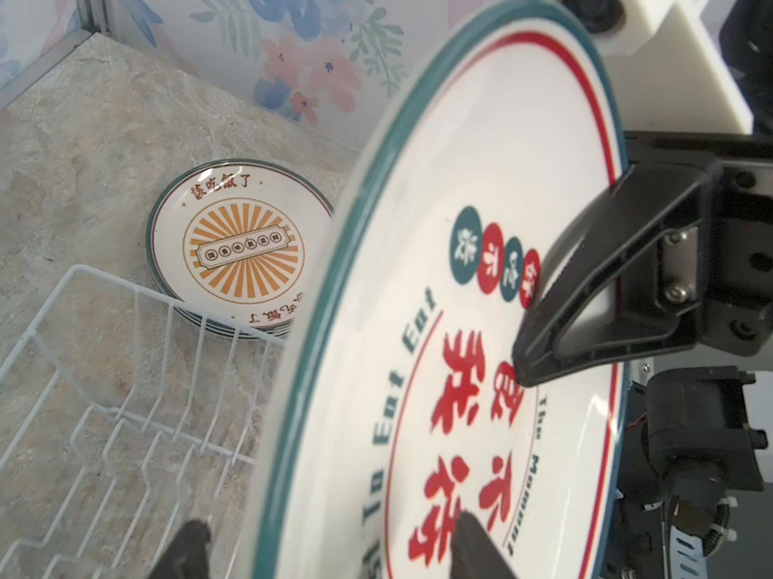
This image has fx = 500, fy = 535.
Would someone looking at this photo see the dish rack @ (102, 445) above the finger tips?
yes
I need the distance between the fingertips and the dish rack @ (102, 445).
36.9 centimetres
